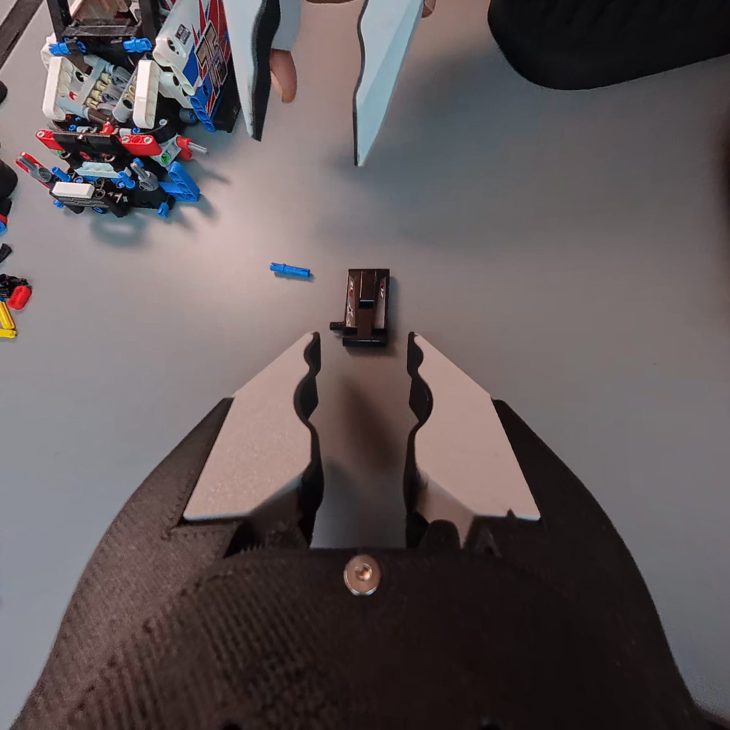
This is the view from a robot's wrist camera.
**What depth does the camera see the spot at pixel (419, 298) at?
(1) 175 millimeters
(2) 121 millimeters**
1

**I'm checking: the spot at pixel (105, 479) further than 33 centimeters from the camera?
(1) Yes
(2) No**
2

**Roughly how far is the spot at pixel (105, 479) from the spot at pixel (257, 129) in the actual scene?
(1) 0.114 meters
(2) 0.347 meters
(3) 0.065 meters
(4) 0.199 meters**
4

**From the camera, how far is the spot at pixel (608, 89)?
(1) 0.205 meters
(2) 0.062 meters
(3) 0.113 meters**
1

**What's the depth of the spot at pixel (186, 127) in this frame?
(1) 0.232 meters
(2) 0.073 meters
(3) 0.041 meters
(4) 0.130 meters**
1

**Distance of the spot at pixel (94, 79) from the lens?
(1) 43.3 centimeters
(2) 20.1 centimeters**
2

